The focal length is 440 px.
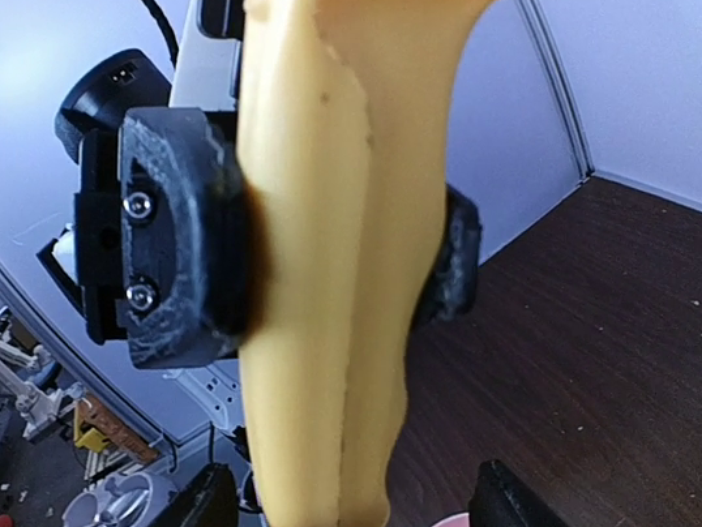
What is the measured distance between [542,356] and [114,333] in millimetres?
557

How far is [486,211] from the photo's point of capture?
0.807 meters

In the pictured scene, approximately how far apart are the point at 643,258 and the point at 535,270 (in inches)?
7.17

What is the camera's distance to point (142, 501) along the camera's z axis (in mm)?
617

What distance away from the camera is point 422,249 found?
0.174 feet

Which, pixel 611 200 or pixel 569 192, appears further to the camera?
pixel 569 192

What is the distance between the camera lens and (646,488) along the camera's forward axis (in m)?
0.346

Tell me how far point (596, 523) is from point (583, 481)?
53 millimetres

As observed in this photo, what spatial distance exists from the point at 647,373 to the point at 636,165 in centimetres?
44.0

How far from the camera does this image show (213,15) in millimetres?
107

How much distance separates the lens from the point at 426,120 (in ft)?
0.152

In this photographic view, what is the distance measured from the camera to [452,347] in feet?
2.150

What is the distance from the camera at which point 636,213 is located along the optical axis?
2.129ft

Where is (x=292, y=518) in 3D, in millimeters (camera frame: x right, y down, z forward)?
(-10, 44, 68)

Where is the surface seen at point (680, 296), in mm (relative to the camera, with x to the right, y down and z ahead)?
(449, 49, 488)

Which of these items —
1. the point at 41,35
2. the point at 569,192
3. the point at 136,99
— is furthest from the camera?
the point at 569,192

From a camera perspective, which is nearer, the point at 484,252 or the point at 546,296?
the point at 546,296

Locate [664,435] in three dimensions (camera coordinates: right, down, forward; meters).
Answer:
(0.342, 0.190, 0.376)

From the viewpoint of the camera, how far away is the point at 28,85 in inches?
18.95

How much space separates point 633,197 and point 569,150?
7.75 inches

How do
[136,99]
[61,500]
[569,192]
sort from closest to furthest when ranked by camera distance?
[136,99] < [569,192] < [61,500]

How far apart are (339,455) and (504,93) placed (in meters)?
0.800
